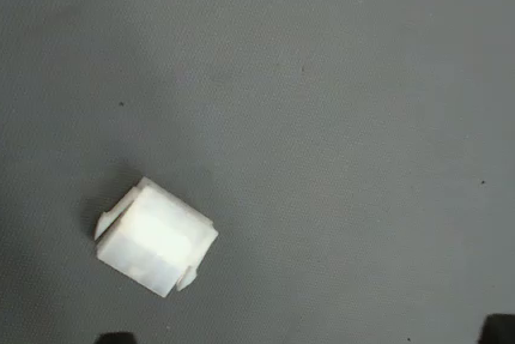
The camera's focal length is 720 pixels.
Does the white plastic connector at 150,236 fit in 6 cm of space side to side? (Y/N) Y
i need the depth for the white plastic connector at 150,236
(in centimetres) Approx. 19.8 cm
